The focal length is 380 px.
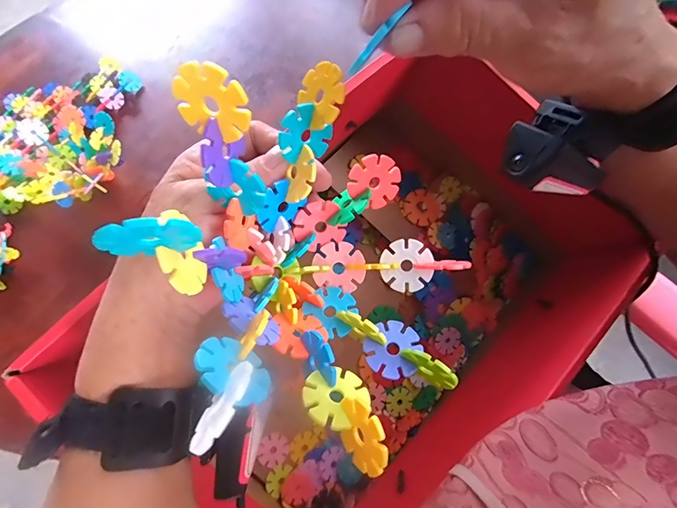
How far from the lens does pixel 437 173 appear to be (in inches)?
18.66

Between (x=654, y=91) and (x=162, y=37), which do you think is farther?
(x=162, y=37)

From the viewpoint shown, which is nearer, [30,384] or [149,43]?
[30,384]

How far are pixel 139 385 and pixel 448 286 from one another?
336mm

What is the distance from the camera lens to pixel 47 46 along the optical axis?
2.076ft

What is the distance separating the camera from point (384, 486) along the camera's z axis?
366 mm

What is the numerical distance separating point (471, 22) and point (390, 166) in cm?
9.7

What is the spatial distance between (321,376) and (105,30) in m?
0.730

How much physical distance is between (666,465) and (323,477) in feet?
0.938

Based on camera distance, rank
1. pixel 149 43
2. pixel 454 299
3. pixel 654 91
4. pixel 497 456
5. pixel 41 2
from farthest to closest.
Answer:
pixel 41 2, pixel 149 43, pixel 454 299, pixel 497 456, pixel 654 91

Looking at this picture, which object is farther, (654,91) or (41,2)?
(41,2)

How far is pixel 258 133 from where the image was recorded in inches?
8.61

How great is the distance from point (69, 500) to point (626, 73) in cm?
29.6

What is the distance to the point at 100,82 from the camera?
0.575 metres

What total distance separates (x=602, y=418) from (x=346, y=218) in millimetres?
197

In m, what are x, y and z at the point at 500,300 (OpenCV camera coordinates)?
(0.189, 0.055, 0.445)

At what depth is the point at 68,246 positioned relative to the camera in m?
0.505

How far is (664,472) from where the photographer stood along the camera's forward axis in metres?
0.201

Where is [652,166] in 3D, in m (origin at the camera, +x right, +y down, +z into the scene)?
(0.182, -0.051, 0.220)

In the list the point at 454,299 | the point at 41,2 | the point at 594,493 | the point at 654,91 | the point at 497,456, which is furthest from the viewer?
the point at 41,2

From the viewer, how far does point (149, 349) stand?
0.193m

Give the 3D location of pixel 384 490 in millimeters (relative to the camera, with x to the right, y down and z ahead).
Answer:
(44, 225, 363)

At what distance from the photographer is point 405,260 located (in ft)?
0.750
